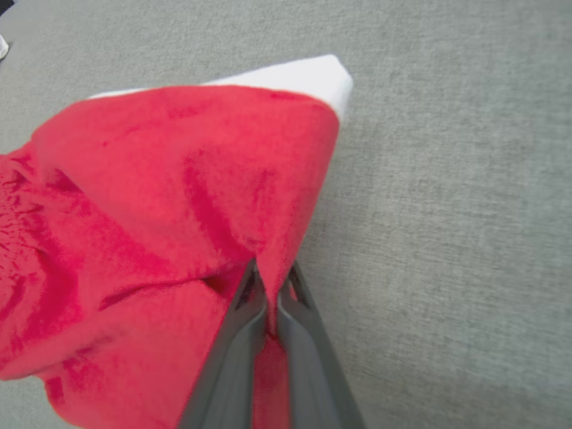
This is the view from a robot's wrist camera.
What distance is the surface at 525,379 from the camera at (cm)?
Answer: 8.8 cm, roughly.
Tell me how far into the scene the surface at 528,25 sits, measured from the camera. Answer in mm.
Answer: It's 120 mm away.
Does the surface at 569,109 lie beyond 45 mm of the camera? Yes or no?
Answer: yes
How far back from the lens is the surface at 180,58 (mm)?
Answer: It's 180 mm away.
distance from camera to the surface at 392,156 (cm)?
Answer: It's roughly 11.9 cm from the lens.
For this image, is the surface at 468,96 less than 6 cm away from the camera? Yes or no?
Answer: no
